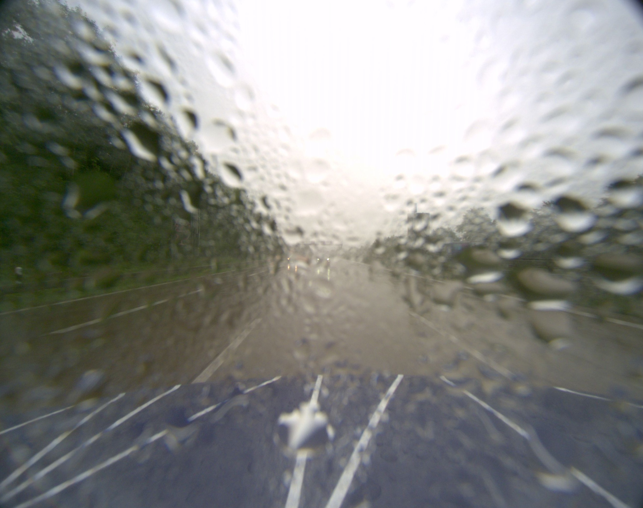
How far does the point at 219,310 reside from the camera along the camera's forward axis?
7.35 m

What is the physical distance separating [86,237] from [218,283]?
29.0 ft

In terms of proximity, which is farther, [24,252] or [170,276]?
[170,276]

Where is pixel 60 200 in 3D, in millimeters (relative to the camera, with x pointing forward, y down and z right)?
(16236, -3674, -17881)

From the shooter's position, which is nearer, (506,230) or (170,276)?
(170,276)

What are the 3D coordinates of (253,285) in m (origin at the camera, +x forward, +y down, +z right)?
(13.14, 1.76, -3.77)

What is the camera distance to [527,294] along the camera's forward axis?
26.7 ft

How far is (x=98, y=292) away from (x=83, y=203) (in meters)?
12.4

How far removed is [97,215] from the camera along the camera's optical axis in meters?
15.9

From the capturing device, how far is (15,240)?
1158 cm

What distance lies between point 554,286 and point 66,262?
23719 mm

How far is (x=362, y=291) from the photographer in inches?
419

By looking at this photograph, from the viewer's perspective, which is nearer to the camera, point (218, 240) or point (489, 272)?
point (489, 272)

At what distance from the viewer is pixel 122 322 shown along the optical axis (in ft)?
20.7

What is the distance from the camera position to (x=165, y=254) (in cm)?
2291

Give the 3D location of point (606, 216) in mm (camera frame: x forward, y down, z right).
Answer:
(25403, -4026, 30233)

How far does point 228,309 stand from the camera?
24.4 ft

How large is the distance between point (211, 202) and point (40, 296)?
3682 centimetres

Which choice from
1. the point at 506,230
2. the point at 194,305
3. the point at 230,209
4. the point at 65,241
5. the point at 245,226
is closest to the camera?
the point at 194,305

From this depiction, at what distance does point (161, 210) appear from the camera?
27.3 meters

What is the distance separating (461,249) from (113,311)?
126ft

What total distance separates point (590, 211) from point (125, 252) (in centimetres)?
4652

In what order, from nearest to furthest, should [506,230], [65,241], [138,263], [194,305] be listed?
[194,305]
[65,241]
[138,263]
[506,230]
